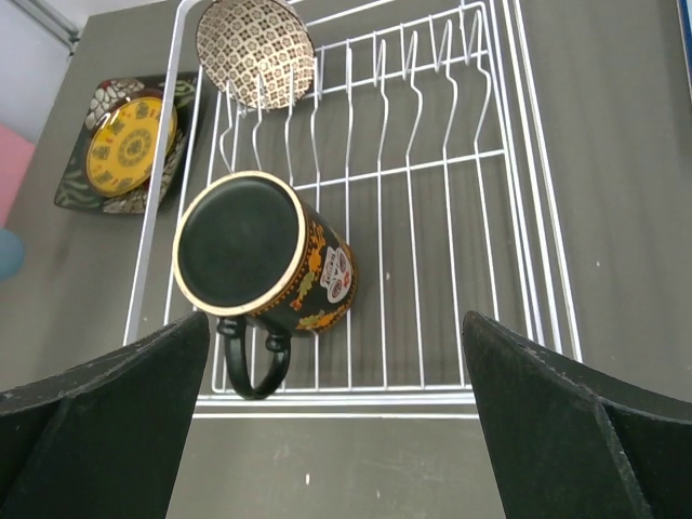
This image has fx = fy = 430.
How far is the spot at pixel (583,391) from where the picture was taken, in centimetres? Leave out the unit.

8.1

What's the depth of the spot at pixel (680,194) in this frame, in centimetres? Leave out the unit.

32.0

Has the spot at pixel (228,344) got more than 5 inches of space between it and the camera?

yes

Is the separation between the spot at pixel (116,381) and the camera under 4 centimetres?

no

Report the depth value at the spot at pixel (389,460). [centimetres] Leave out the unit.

33.5

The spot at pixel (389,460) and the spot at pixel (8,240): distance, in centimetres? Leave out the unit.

45.3

